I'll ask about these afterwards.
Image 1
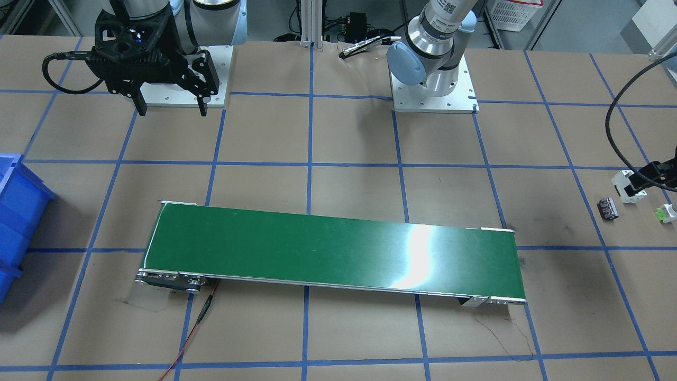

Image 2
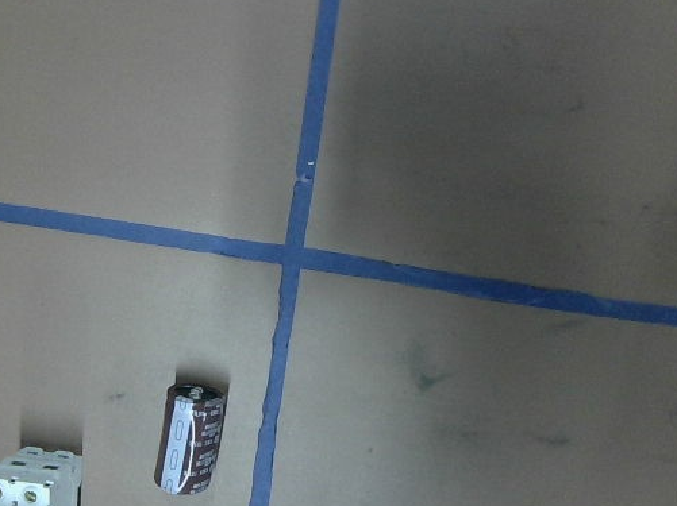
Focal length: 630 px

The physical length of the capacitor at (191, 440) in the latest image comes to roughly 0.06 m.
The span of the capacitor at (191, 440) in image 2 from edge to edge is 0.03 m.
